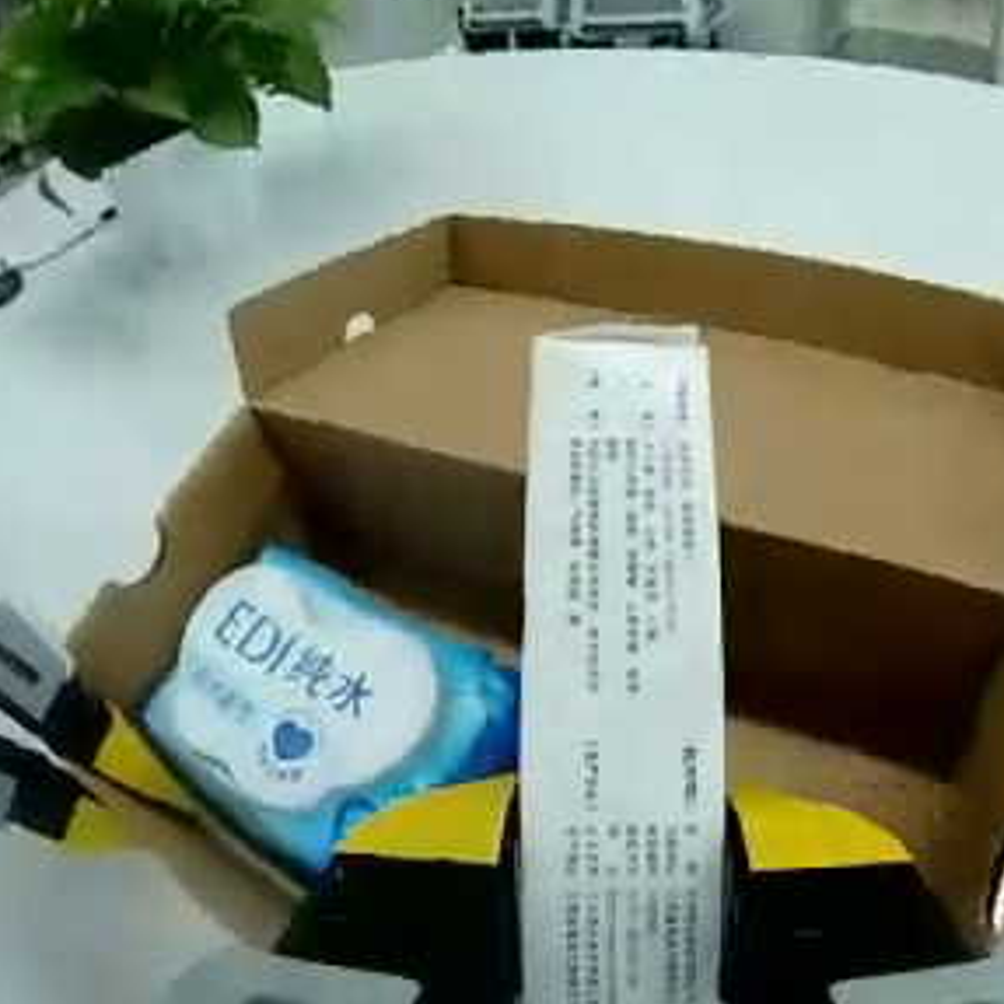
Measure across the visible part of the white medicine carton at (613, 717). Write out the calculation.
Physical size ≈ 2.7 cm
Opposite edges: (522, 717), (722, 717)
Size in pixels = 722 − 522 = 200 px
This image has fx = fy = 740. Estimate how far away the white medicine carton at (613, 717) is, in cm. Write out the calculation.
Distance = focal length × physical size / size in pixels = 740 × 2.7 / 200 = 10.0 cm
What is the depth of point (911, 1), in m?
3.482
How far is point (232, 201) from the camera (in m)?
0.590
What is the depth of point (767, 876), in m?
0.078
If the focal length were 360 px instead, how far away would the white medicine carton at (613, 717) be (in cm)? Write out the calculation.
Distance = focal length × physical size / size in pixels = 360 × 2.7 / 200 = 4.9 cm
